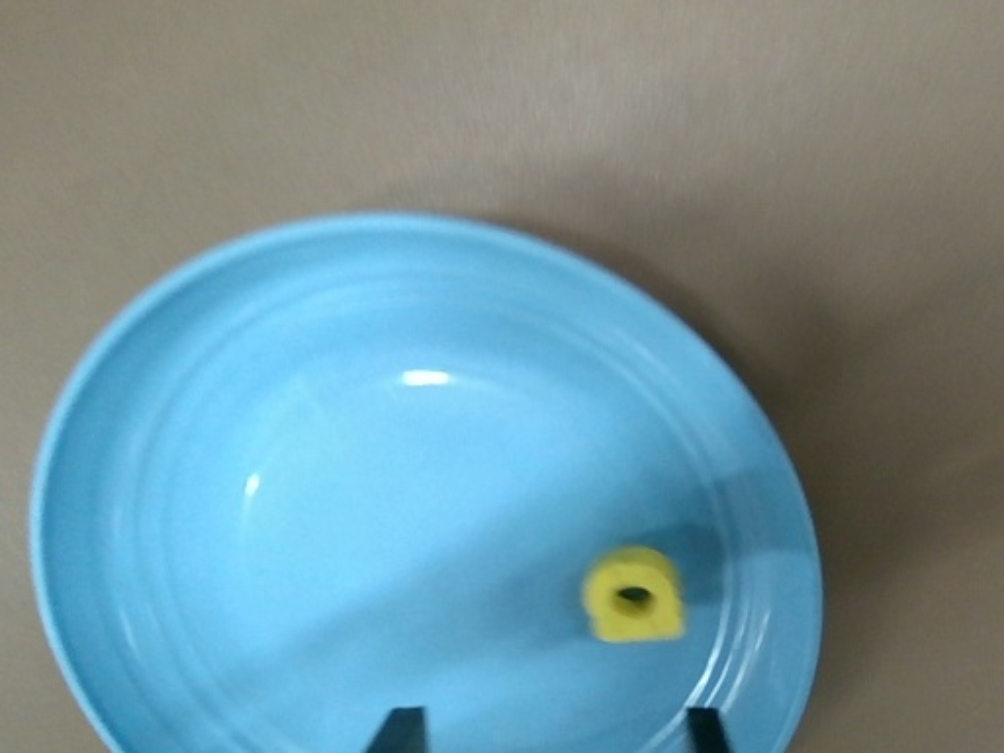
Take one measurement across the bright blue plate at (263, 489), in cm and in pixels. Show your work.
Actual size ≈ 19.2 cm
Edge pixels: (52, 418), (805, 706)
Size in pixels = √((805 − 52)² + (706 − 418)²) = 806 px
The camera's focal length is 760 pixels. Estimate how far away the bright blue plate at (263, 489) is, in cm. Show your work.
Depth = focal length × actual size / size in pixels = 760 × 19.2 / 806 = 18.1 cm
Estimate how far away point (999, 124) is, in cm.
16.7
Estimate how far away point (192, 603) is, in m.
0.209
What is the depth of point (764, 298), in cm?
18.2
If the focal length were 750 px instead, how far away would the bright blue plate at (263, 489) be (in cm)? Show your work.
Depth = focal length × actual size / size in pixels = 750 × 19.2 / 806 = 17.9 cm
